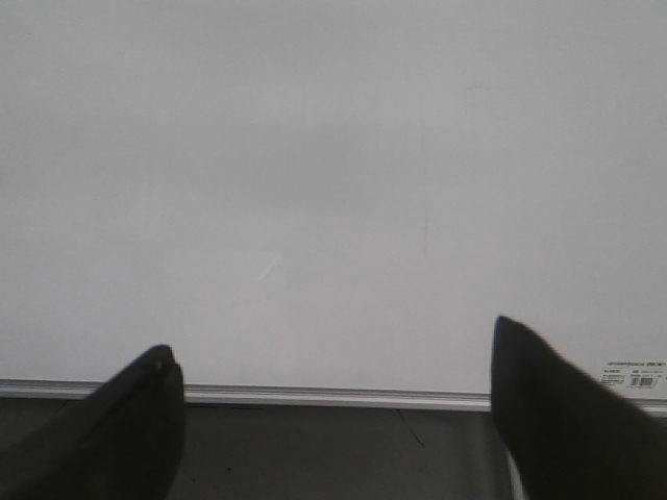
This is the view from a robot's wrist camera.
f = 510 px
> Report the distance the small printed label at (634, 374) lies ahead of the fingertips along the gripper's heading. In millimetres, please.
259 mm.
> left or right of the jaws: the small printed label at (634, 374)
The small printed label at (634, 374)? right.
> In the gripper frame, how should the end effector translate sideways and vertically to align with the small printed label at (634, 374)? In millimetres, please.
Shift 241 mm right and 180 mm down.
